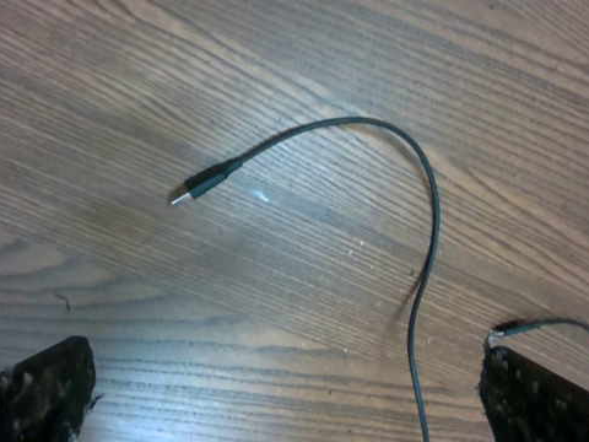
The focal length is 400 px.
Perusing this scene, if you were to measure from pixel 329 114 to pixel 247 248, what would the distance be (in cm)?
10.6

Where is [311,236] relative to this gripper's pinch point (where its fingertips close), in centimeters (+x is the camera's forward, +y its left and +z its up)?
(18.2, -1.3, 2.3)

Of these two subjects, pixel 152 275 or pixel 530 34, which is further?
pixel 530 34

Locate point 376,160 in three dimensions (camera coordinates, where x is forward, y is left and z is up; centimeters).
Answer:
(28.2, -5.8, 4.3)

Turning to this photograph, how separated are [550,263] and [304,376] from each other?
22.1cm

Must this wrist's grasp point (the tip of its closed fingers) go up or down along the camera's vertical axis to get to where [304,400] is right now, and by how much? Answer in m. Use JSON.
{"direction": "down", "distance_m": 0.098}

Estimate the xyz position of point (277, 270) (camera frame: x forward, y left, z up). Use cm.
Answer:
(27.5, 1.1, -3.4)

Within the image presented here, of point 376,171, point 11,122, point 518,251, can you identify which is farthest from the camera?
point 518,251

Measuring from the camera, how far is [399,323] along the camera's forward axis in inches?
11.85

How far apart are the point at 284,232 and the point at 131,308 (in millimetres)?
110

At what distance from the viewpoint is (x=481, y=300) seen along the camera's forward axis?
316 mm

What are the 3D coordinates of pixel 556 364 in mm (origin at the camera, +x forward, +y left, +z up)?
(340, -226, -123)

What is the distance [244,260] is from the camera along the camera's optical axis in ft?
0.88

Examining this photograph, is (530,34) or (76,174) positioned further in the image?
(530,34)

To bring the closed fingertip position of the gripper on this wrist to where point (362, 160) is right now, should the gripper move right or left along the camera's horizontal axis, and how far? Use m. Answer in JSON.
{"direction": "right", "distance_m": 0.049}

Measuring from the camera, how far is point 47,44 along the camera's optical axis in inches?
8.99

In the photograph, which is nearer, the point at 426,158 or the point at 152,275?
the point at 152,275

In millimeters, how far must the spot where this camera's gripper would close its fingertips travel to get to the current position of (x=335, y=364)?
213

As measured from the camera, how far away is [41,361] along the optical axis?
77mm

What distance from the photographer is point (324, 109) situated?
0.27m

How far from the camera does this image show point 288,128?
265mm

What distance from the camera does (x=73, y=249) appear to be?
24.4 cm

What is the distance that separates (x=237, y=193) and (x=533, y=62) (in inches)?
9.68

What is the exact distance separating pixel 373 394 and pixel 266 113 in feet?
0.73

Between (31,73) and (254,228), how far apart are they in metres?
0.16

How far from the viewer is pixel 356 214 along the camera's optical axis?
0.928ft

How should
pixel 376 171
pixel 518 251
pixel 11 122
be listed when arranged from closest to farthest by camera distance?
pixel 11 122 → pixel 376 171 → pixel 518 251
